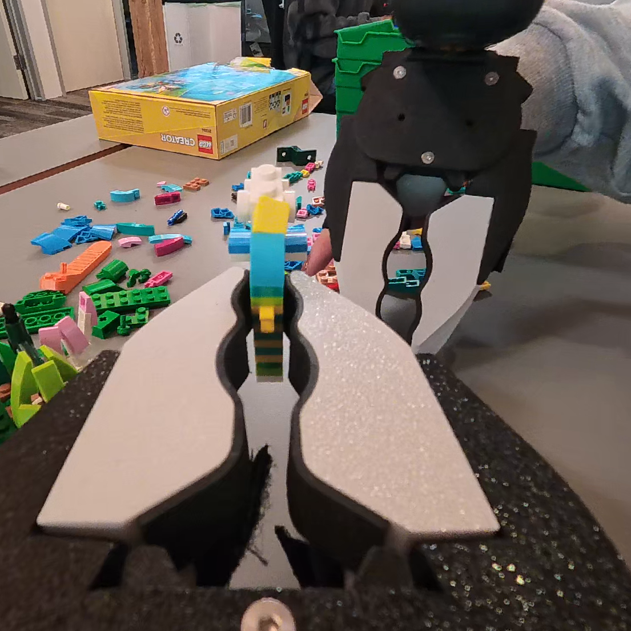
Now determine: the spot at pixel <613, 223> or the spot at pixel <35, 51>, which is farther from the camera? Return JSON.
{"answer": "spot at pixel <35, 51>"}
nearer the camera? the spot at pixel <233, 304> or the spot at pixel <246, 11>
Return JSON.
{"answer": "spot at pixel <233, 304>"}
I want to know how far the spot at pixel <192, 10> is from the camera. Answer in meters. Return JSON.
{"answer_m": 4.03}
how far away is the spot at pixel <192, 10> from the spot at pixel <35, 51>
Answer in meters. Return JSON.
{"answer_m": 1.42}
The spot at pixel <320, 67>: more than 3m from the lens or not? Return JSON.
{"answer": false}
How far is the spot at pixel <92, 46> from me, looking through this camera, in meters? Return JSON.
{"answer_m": 4.29}
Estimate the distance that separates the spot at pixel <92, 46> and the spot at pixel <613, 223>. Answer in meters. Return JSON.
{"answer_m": 5.27}
